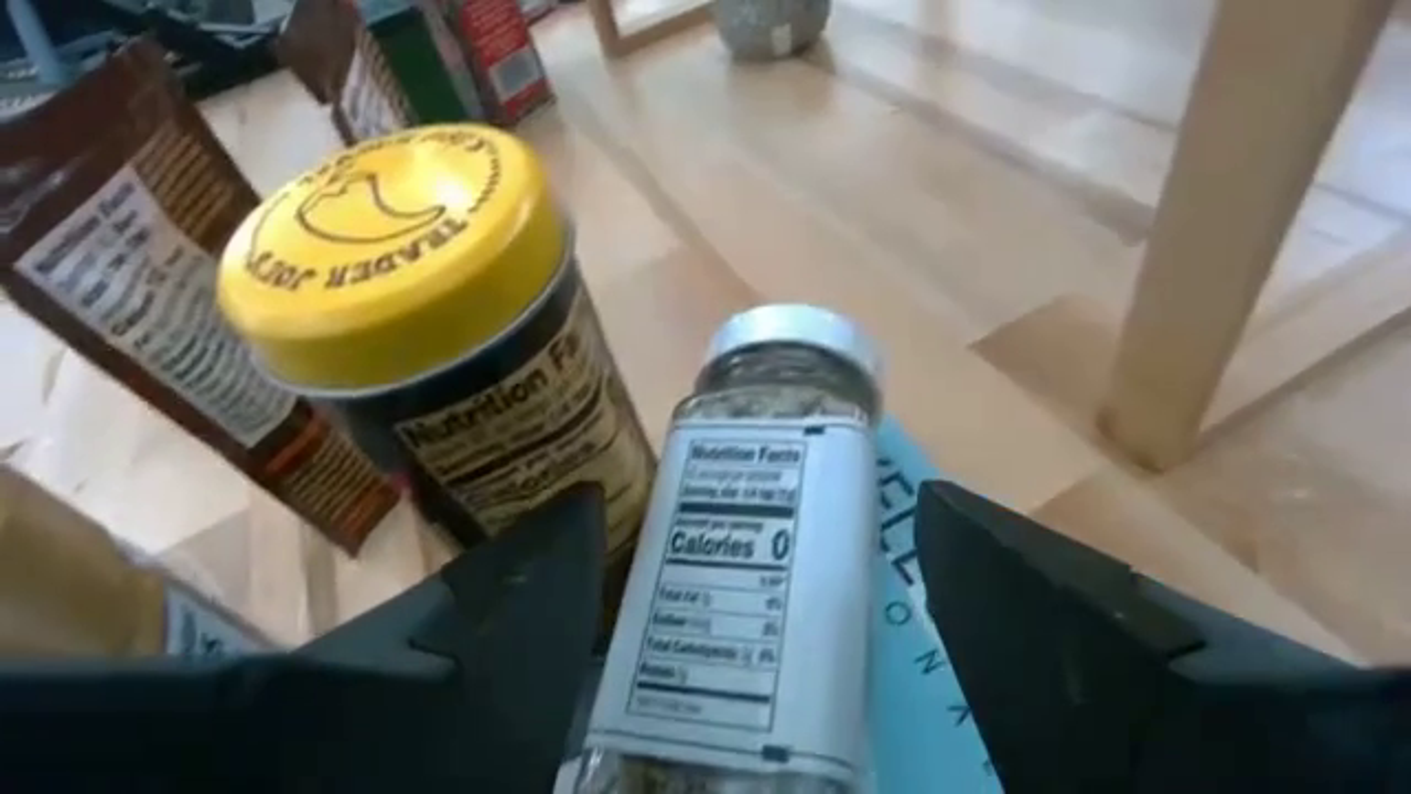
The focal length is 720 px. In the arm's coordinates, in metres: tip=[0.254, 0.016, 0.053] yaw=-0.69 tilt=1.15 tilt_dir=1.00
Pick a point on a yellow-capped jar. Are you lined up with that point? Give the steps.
Yellow-capped jar: at (419, 309)
Spot straight below the gripper: (792, 573)
Gap right in the picture ≈ -0.034 m
Gap up in the picture ≈ 0.005 m
Picture right, in the arm's axes = (cos(yaw), sin(yaw)) = (cos(-0.69), sin(-0.69)) = (0.771, -0.637)
Picture up, in the arm's axes = (-sin(yaw), cos(yaw)) = (0.637, 0.771)
Move = gap right × picture right + gap up × picture up = -0.034 × (0.771, -0.637) + 0.005 × (0.637, 0.771) = (-0.023, 0.026) m
Goal = tip + move = (0.254, 0.016) + (-0.023, 0.026) = (0.231, 0.042) m
Distance to move = √((-0.023)² + 0.026²) = 0.035 m
Lined up (within 0.02 m)? 0.035 ≥ 0.02, so no
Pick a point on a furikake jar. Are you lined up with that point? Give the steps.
Furikake jar: at (750, 550)
Spot straight below the gripper: (792, 573)
Gap right in the picture ≈ -0.007 m
Gap up in the picture ≈ 0.005 m
Picture right, in the arm's axes = (cos(yaw), sin(yaw)) = (cos(-0.69), sin(-0.69)) = (0.771, -0.637)
Picture up, in the arm's axes = (-sin(yaw), cos(yaw)) = (0.637, 0.771)
Move = gap right × picture right + gap up × picture up = -0.007 × (0.771, -0.637) + 0.005 × (0.637, 0.771) = (-0.002, 0.008) m
Goal = tip + move = (0.254, 0.016) + (-0.002, 0.008) = (0.252, 0.024) m
Distance to move = √((-0.002)² + 0.008²) = 0.008 m
Lined up (within 0.02 m)? 0.008 < 0.02, so yes
